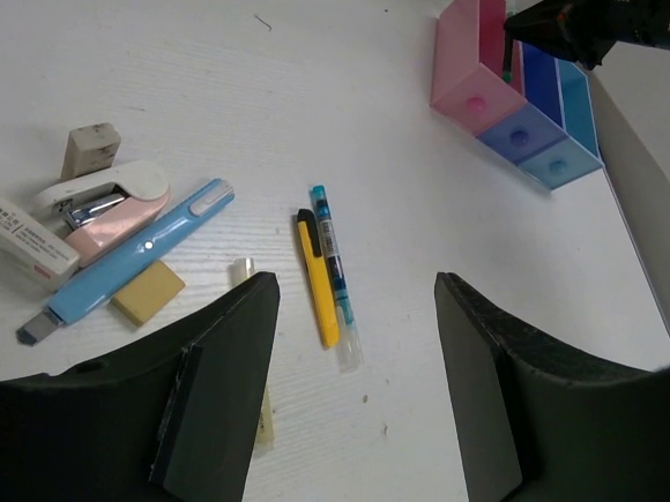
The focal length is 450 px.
Question: Trimming the image from the bottom edge upward, which of the pink stapler near (106, 204) or the tan eraser near (157, 285) stays visible longer?
A: the tan eraser
B: the pink stapler
Answer: B

Question: Should someone behind the camera, looking the same way, grab the light blue pen near (94, 287) with their left or right hand to avoid reaching across their body?
A: left
B: right
Answer: A

Question: If the tan eraser near (157, 285) were pushed sideways toward the image's middle, would it go right or left?
A: right
B: left
Answer: A

